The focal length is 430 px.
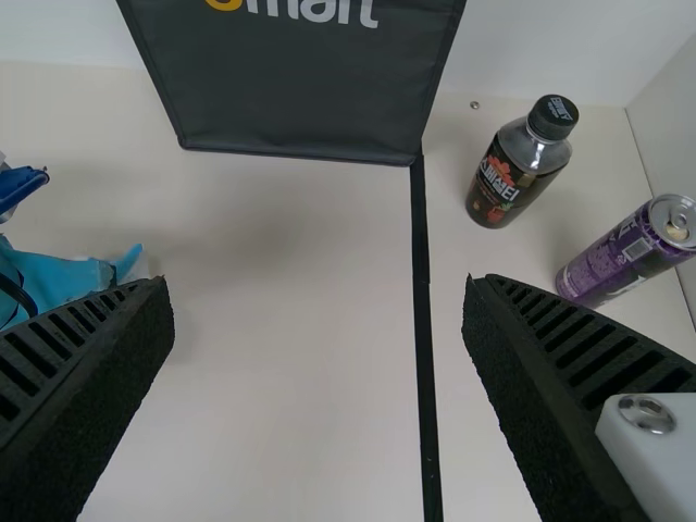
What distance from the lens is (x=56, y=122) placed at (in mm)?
532

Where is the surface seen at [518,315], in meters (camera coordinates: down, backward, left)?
(0.012, -0.093, -0.037)

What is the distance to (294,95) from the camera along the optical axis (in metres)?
0.449

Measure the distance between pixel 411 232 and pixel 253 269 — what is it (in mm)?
186

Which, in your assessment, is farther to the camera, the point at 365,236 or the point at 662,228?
the point at 365,236

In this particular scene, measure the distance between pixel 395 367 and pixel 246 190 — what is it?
10.48 inches

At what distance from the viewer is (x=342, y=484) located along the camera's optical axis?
15.12 inches

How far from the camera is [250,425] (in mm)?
399

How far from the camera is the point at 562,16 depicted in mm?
503

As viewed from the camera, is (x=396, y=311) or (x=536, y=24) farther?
(x=536, y=24)

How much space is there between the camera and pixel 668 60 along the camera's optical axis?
54.8 cm

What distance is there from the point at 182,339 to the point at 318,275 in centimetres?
15.4

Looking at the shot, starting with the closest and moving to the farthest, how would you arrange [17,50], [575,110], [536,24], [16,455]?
[16,455] < [575,110] < [536,24] < [17,50]

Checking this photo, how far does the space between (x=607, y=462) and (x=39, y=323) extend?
4.08 inches

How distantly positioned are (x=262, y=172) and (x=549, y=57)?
1.314 ft

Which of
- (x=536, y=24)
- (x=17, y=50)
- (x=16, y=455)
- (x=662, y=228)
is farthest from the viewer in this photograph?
(x=17, y=50)

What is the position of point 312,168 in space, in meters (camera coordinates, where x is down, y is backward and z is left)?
(-0.115, -0.531, 0.045)

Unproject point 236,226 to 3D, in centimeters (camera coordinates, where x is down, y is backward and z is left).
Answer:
(-3.9, -48.7, 12.8)

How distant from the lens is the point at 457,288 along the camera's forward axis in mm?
476

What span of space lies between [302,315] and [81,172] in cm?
32.0

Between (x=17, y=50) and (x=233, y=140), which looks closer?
(x=233, y=140)

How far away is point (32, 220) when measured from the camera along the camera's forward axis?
1.550 ft

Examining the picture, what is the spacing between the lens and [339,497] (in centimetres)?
38.0
